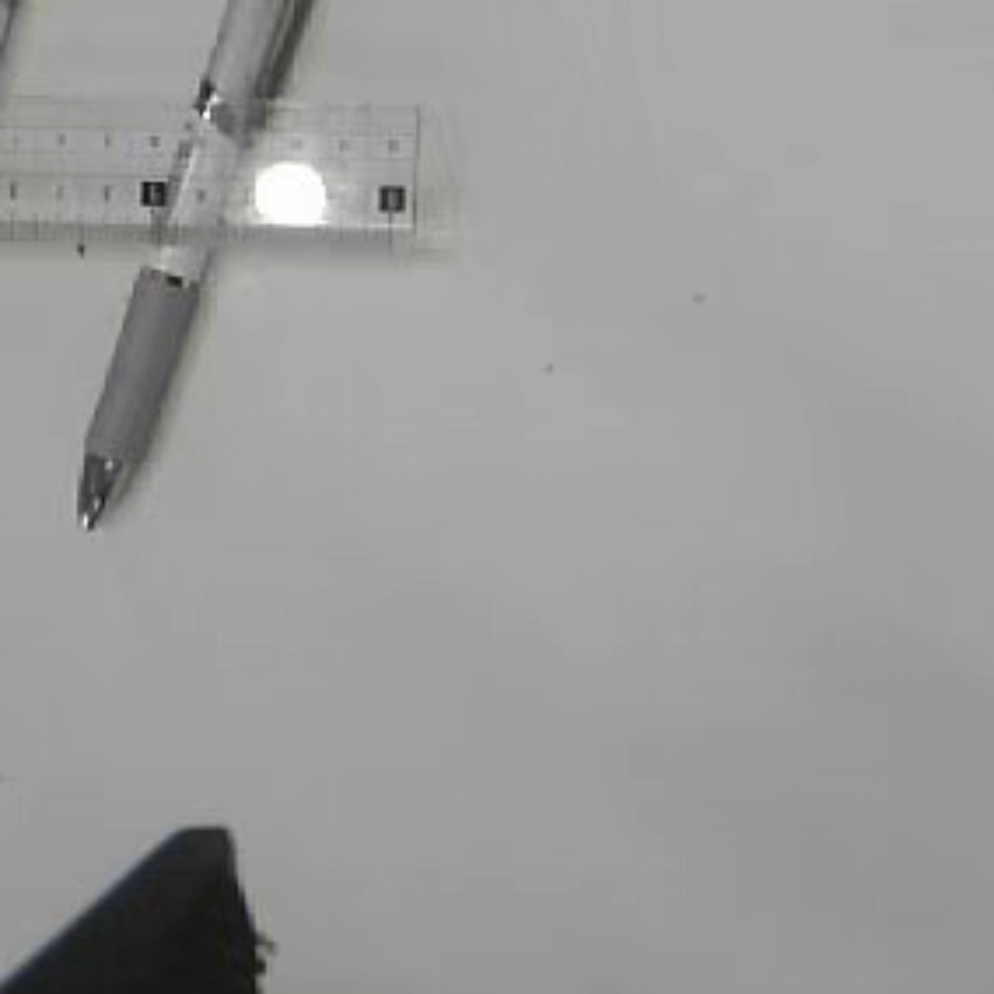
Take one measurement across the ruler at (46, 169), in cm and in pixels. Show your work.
True span ≈ 2.9 cm
Edge pixels: (46, 239), (48, 99)
Apparent span = √((48 − 46)² + (239 − 99)²) = 140 px
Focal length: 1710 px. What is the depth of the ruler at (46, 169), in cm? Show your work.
Distance from the camera = focal length × true span ÷ apparent span = 1710 × 2.9 ÷ 140 = 35.4 cm
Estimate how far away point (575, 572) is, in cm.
35.1
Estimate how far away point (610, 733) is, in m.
0.35
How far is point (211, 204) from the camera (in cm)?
35.2
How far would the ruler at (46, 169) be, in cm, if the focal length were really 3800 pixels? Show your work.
Distance from the camera = focal length × true span ÷ apparent span = 3800 × 2.9 ÷ 140 = 78.7 cm
